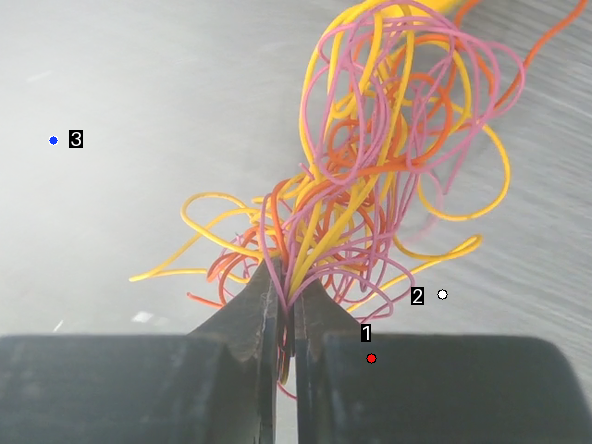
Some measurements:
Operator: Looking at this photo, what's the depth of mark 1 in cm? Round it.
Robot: 3
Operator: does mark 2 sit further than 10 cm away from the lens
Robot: yes
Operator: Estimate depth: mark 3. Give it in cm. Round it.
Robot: 23
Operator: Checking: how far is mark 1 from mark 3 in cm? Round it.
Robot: 25
